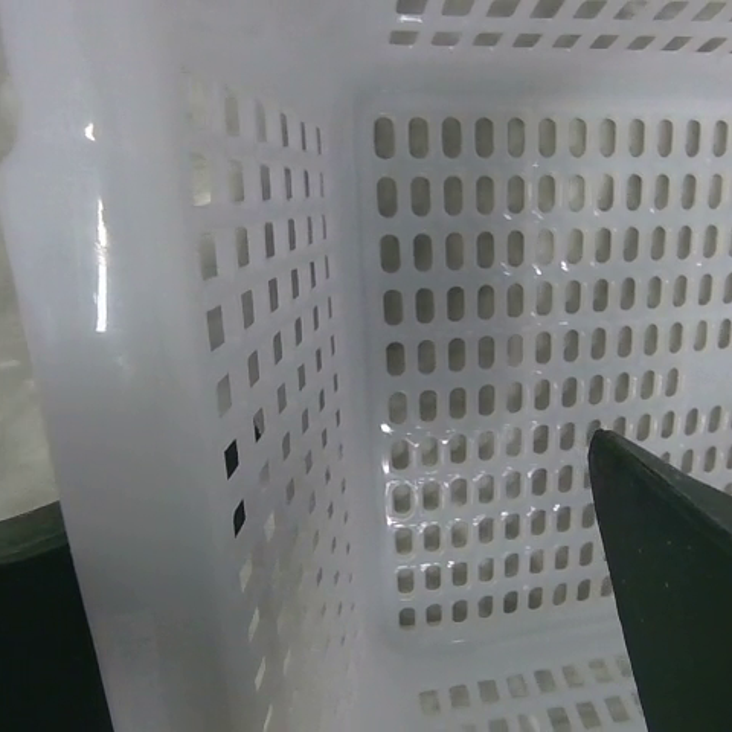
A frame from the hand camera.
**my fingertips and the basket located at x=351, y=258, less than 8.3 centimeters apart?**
Yes.

